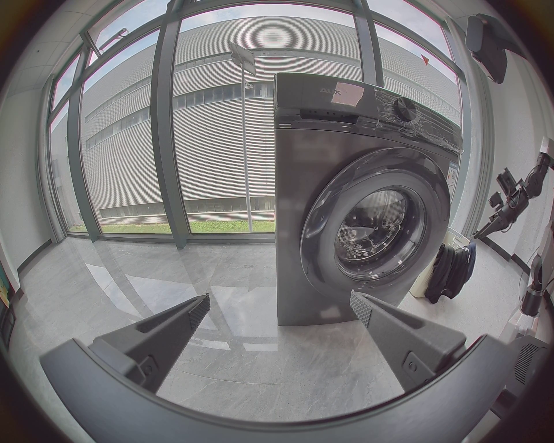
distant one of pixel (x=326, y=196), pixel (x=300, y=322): Pixel (x=300, y=322)
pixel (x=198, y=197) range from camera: 111cm
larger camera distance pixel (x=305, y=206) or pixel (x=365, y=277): Pixel (x=365, y=277)
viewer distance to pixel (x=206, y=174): 103cm
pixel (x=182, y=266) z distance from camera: 93cm
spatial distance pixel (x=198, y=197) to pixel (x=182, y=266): 54cm
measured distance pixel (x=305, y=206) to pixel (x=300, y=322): 51cm
